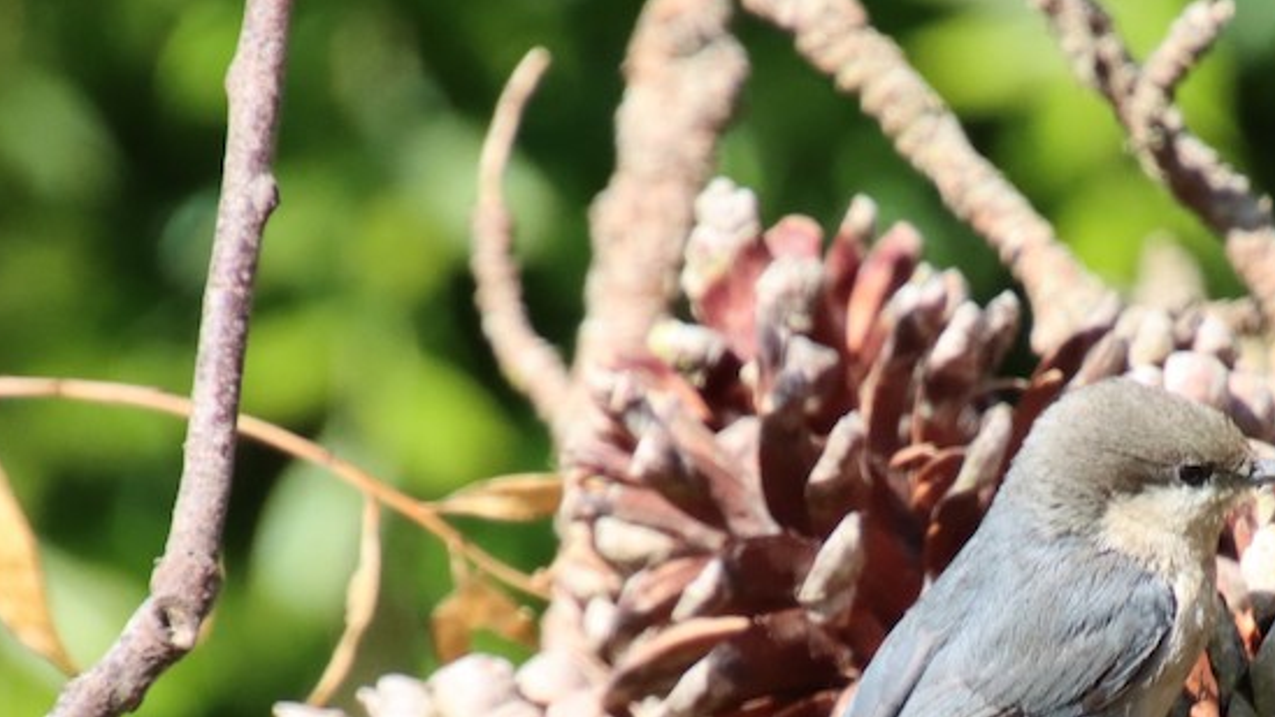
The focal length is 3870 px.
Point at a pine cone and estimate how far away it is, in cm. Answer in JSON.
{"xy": [774, 502], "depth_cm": 47.7}
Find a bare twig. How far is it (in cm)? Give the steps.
Pixel: (505, 268)
Edges: (512, 66), (551, 439)
Apparent size = sqrt((551 - 512)^2 + (439 - 66)^2) = 375 px
Physical size: about 5.7 cm
Distance = focal length * physical size / apparent size = 3870 * 5.7 / 375 = 58.8 cm
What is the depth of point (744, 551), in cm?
46.7
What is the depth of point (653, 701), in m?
0.473
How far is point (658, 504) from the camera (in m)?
0.483
